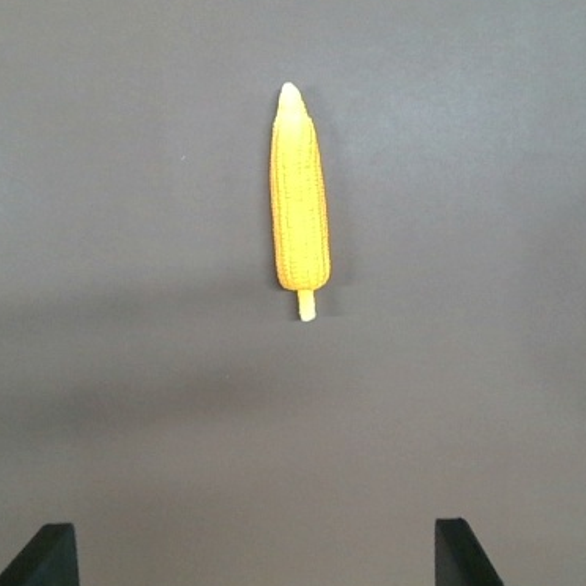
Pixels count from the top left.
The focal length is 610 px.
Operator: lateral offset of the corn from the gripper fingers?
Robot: 16 millimetres right.
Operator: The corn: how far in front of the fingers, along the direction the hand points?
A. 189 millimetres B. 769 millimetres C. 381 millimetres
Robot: C
